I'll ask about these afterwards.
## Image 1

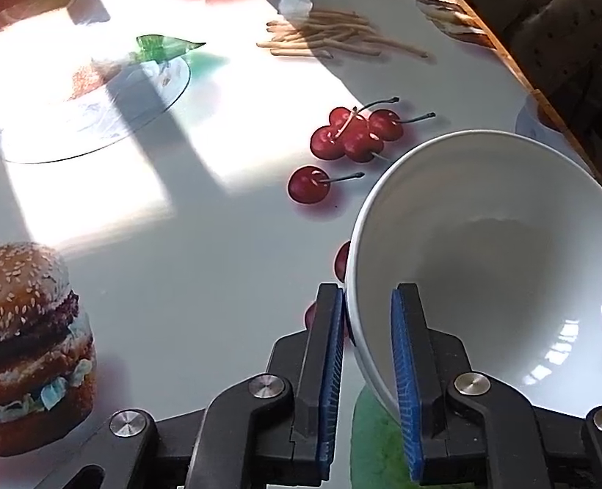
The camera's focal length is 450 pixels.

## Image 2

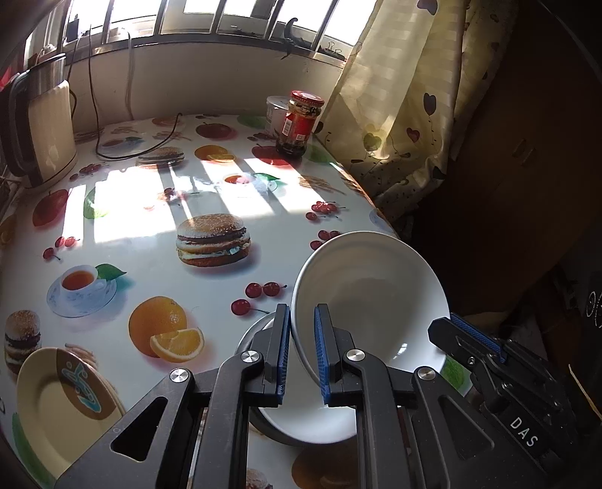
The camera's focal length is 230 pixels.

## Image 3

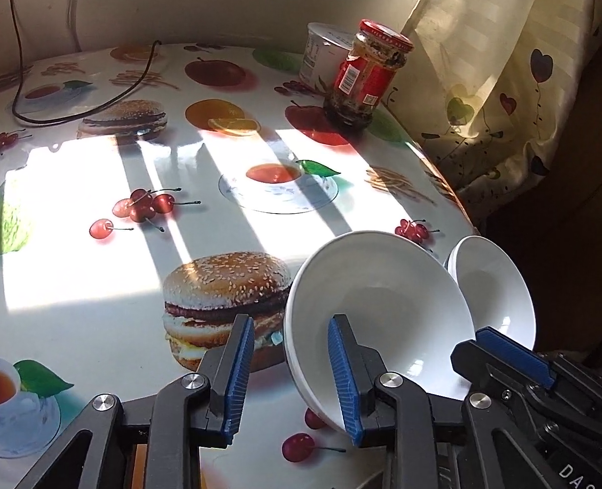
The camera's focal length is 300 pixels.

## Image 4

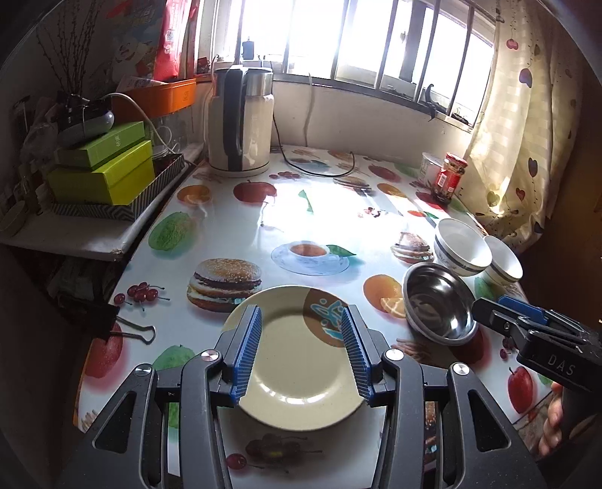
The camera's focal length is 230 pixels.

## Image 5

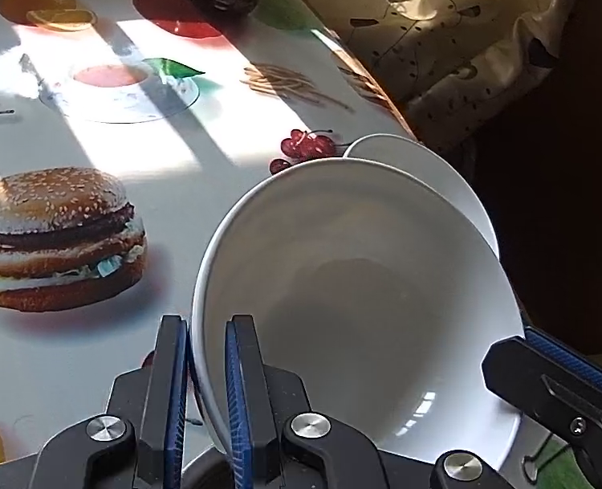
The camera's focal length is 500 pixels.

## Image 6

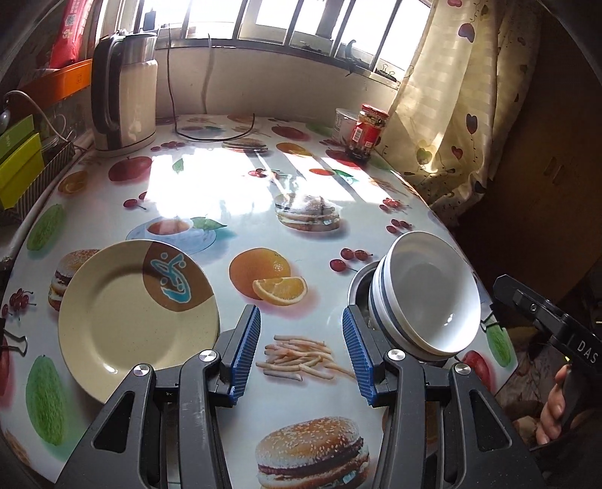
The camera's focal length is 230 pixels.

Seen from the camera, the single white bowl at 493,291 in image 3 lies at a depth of 9 inches.
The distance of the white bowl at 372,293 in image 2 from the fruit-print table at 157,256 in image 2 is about 9 inches.
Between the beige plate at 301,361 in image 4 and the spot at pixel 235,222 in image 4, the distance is 10 inches.
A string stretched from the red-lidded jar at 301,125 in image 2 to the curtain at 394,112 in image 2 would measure 10 inches.
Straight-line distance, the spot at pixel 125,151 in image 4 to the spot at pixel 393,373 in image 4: 20 inches.
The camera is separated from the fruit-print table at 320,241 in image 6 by 11 inches.
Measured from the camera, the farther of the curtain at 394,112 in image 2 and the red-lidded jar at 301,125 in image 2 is the curtain.
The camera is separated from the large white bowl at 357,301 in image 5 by 7 inches.
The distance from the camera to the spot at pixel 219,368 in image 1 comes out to 6 inches.
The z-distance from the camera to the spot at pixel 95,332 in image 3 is 6 inches.
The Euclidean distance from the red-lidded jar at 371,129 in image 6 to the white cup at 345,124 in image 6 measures 4 inches.
